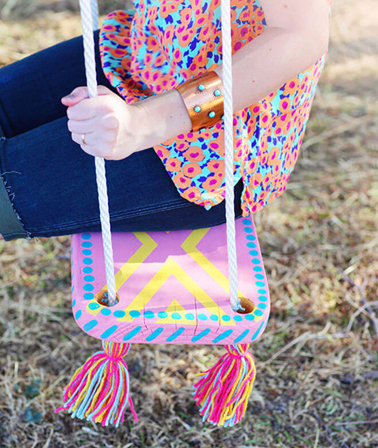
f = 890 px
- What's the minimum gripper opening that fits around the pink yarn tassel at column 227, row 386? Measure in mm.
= 76
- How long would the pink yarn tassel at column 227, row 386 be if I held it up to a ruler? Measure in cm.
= 12.1
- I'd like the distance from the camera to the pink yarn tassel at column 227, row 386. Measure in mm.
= 1254
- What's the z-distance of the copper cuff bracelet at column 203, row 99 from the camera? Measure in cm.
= 108.4
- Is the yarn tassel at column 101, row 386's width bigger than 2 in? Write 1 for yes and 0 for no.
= 1
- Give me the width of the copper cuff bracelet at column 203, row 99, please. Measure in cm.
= 4.9
